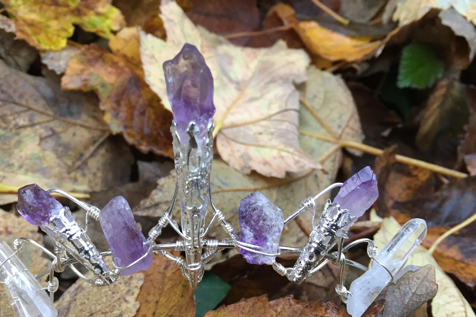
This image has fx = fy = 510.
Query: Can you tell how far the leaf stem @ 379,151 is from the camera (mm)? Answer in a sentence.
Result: It's about 228 mm away.
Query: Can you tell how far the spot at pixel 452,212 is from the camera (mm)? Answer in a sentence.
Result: It's about 206 mm away.
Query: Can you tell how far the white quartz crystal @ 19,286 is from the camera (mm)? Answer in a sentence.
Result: It's about 167 mm away.
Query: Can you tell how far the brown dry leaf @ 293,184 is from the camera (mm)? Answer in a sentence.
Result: It's about 215 mm away.
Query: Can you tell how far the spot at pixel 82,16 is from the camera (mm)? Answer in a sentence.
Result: It's about 217 mm away.
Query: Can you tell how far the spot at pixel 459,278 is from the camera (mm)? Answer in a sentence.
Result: It's about 189 mm away.
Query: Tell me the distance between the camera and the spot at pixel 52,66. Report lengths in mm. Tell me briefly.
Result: Close to 216 mm.
